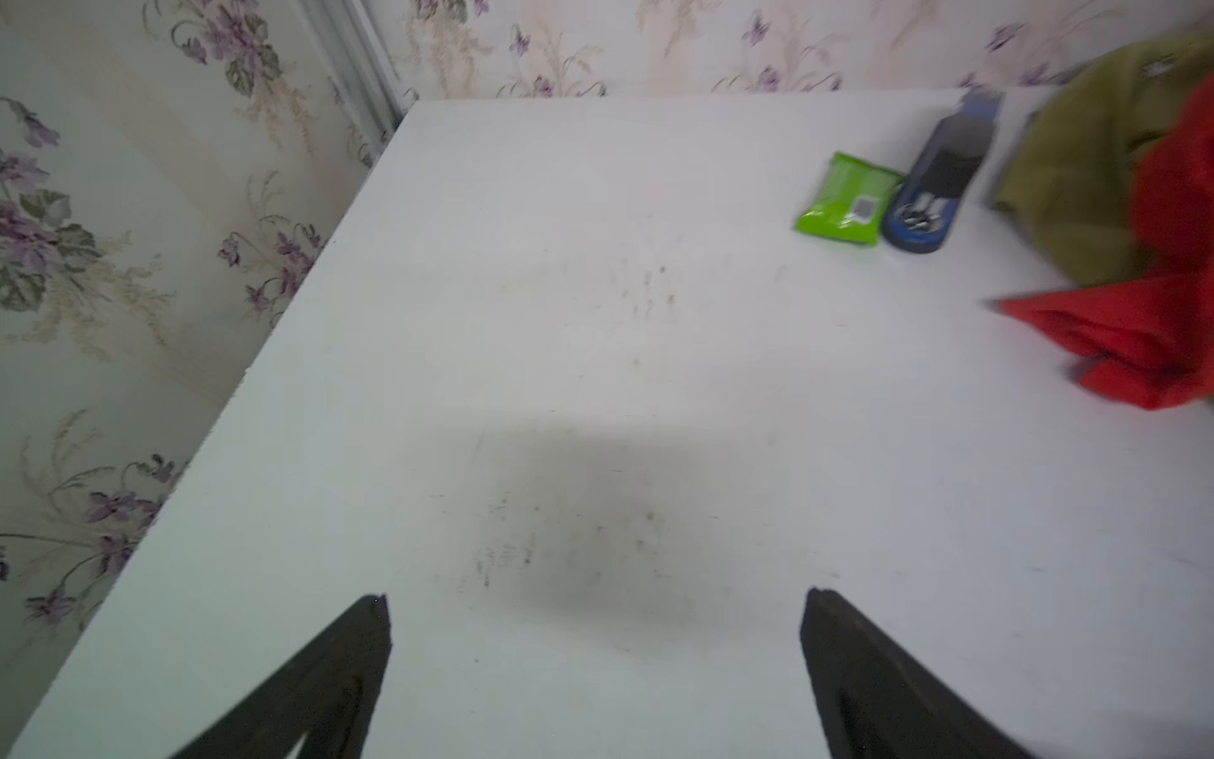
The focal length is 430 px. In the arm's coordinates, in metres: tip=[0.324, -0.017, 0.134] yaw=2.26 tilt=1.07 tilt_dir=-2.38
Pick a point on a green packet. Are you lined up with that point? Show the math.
Green packet: pixel (845, 214)
Going straight down, the gripper lands at: (628, 653)
Offset right in the picture ≈ 0.167 m
Offset up in the picture ≈ 0.245 m
Picture right, in the arm's axes = (cos(yaw), sin(yaw)) = (cos(2.26), sin(2.26)) = (-0.636, 0.772)
Picture up, in the arm's axes = (-sin(yaw), cos(yaw)) = (-0.772, -0.636)
Move = offset right × picture right + offset up × picture up = 0.167 × (-0.636, 0.772) + 0.245 × (-0.772, -0.636) = (-0.295, -0.027) m
Goal = tip + move = (0.324, -0.017) + (-0.295, -0.027) = (0.029, -0.044) m
Distance to move = √((-0.295)² + (-0.027)²) = 0.296 m
Lined up (within 0.02 m)? 0.296 ≥ 0.02, so no
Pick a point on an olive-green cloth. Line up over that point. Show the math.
Olive-green cloth: pixel (1068, 175)
Going straight down, the gripper lands at: (628, 653)
Offset right in the picture ≈ 0.326 m
Offset up in the picture ≈ 0.264 m
Picture right, in the arm's axes = (cos(yaw), sin(yaw)) = (cos(2.26), sin(2.26)) = (-0.636, 0.772)
Picture up, in the arm's axes = (-sin(yaw), cos(yaw)) = (-0.772, -0.636)
Move = offset right × picture right + offset up × picture up = 0.326 × (-0.636, 0.772) + 0.264 × (-0.772, -0.636) = (-0.411, 0.084) m
Goal = tip + move = (0.324, -0.017) + (-0.411, 0.084) = (-0.087, 0.067) m
Distance to move = √((-0.411)² + 0.084²) = 0.419 m
Lined up already (within 0.02 m)? 0.419 ≥ 0.02, so no
